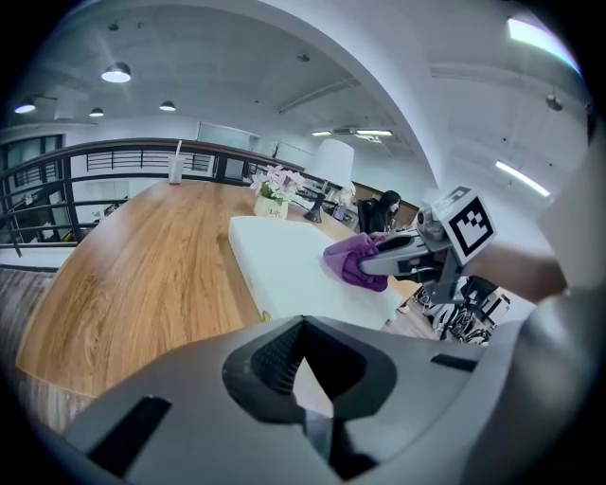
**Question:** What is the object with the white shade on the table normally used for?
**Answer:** Giving light.

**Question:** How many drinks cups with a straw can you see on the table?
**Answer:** One.

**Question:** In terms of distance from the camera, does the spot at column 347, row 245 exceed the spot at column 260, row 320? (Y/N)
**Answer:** Y

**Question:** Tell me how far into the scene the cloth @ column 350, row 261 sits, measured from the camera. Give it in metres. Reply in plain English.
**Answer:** Its depth is about 0.219 m.

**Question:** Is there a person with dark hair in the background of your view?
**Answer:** Yes, there is.

